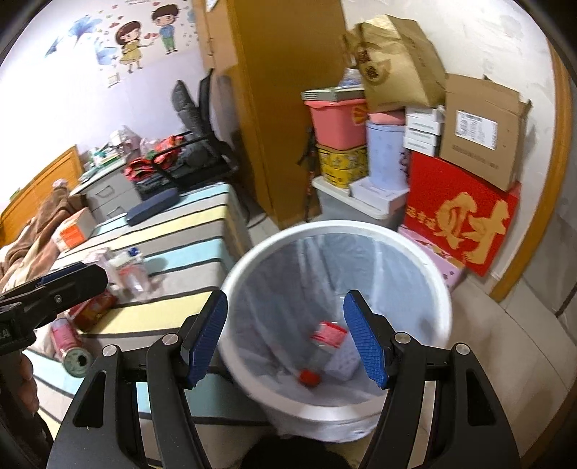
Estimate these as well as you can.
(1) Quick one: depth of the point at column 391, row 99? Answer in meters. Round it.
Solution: The depth is 0.52 m.
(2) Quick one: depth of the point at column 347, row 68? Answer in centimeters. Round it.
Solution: Estimated at 77 cm.
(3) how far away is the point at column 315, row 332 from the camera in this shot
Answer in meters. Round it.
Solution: I'd say 0.30 m.
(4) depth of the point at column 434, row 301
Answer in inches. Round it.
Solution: 7 in from the camera.
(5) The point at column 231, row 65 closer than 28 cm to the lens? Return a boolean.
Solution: False
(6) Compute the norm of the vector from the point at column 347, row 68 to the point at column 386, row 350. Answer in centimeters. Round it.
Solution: Best guess: 111 cm.
